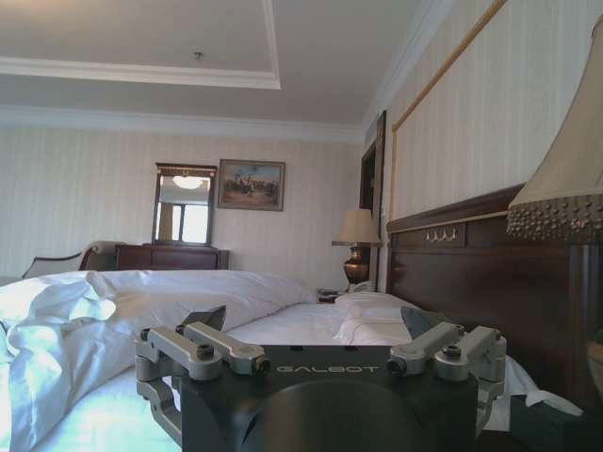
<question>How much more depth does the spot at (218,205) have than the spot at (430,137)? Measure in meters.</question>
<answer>2.31</answer>
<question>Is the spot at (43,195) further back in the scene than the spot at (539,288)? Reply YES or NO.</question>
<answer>YES</answer>
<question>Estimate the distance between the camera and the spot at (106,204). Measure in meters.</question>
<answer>4.42</answer>
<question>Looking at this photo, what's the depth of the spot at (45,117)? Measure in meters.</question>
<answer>4.47</answer>
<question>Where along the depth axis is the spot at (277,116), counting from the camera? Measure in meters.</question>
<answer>4.30</answer>
